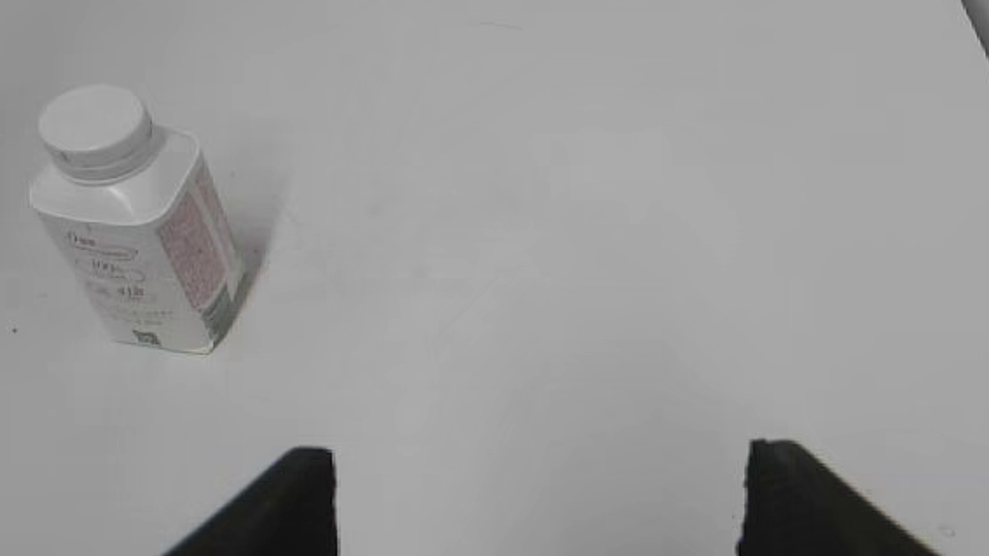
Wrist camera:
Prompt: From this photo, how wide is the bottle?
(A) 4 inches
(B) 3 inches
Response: B

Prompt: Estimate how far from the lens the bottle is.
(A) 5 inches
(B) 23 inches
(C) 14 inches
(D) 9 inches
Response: C

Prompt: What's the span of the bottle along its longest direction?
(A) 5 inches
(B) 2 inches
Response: A

